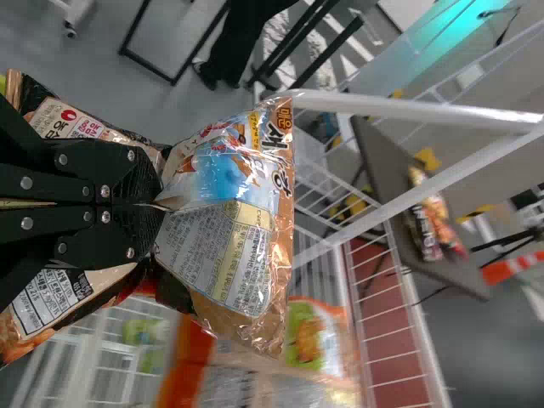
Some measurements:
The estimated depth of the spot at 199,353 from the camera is 26 cm.
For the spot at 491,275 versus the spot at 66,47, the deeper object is the spot at 491,275.
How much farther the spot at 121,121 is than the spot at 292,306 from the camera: 131 cm.
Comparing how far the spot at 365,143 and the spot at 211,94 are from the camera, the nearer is the spot at 365,143.
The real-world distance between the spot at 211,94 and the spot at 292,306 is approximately 208 cm.
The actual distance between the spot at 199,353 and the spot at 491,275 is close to 429 cm.
